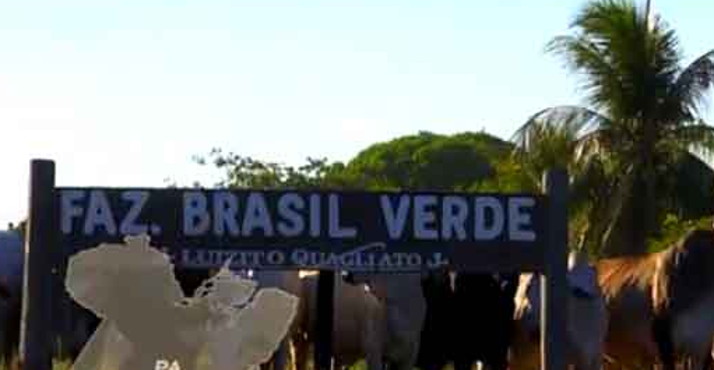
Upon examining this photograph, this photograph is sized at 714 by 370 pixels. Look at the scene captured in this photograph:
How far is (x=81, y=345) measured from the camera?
19145 mm

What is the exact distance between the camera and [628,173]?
94.9 feet

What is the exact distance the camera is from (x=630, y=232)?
2896 cm

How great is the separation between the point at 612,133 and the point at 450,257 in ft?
45.8

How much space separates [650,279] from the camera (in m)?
18.7

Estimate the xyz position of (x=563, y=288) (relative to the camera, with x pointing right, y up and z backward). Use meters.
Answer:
(1.67, -0.83, -16.03)

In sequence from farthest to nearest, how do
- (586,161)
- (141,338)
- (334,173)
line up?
(334,173) → (586,161) → (141,338)

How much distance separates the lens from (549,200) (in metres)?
15.9

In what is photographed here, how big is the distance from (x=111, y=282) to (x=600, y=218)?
1711 cm

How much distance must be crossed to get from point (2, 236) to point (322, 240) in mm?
6498

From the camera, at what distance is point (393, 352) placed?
1899cm

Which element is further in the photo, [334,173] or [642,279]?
[334,173]

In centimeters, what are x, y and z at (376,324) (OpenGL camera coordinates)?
(18, -132, -1878)

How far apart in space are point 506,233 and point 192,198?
2502 millimetres

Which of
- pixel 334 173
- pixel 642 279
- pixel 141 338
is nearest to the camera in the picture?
pixel 141 338

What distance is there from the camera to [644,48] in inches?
1152

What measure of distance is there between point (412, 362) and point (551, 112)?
1074 centimetres

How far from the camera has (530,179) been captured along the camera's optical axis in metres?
30.4

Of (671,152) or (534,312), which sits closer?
(534,312)

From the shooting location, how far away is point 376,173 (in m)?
50.5

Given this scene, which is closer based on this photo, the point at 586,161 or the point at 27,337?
the point at 27,337

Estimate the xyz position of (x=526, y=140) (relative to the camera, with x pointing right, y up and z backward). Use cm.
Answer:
(252, 67, -2972)

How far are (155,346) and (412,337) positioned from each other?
22.5 feet
